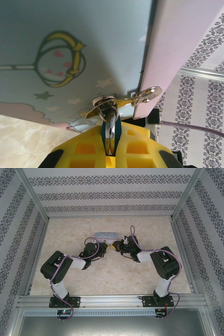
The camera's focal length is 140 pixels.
Who's farther from the camera here, the tiny blue-bodied padlock @ (118, 129) or the surface at (177, 108)?
surface at (177, 108)

I wonder if the surface at (119, 84) is further away from the camera than the surface at (210, 57). True or false?
False

need distance the tiny blue-bodied padlock @ (118, 129) to the surface at (119, 84)
Use cm. A rough figure will do. Number only.
3

How far is the surface at (40, 82) to the surface at (177, 108)? Use cm. A rough figure will do. Number only.
75

what is distance of the surface at (175, 89) to the camera
Use cm. A rough figure will do. Number only.
72

How far apart are the surface at (175, 89) and the surface at (149, 150) in real space, point to point? Use cm. A rough figure will do. Number only.
74

